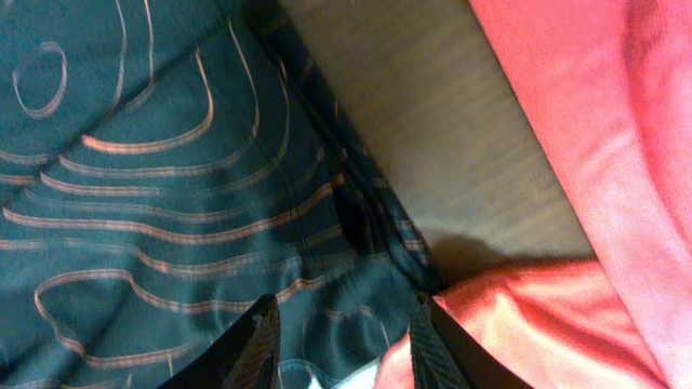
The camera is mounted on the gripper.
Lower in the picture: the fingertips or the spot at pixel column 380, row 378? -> the spot at pixel column 380, row 378
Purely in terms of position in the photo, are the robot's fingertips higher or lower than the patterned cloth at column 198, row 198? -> lower
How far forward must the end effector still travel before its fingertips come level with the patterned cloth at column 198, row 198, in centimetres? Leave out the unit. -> 4
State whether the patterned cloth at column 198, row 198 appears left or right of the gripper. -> left
